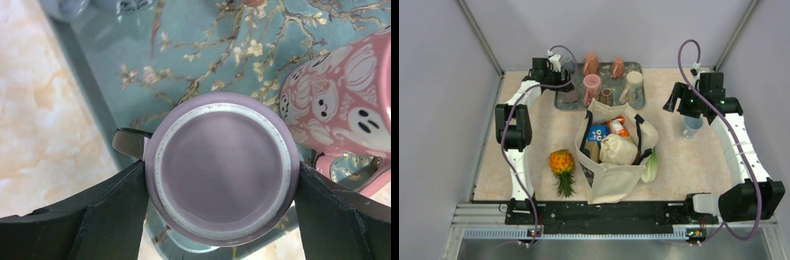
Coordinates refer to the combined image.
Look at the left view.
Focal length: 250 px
**Question:** How do the floral teal tray seen at (203, 46) and the pink ghost-print mug seen at (385, 79) compare, which is closer to the camera? Tell me briefly.
**Answer:** The pink ghost-print mug.

**Question:** Looking at the upside-down purple mug seen at (221, 164), how wide is it? Tell me briefly.
**Answer:** Approximately 8.0 centimetres.

**Question:** Estimate the distance from the camera to the upside-down purple mug seen at (221, 164). Answer in a sentence.
**Answer:** The upside-down purple mug seen at (221, 164) sits about 13.0 centimetres away.

**Question:** Estimate the distance that separates the upside-down purple mug seen at (221, 164) and the floral teal tray seen at (203, 46). Tell me briefly.
**Answer:** Somewhere around 12.9 centimetres.

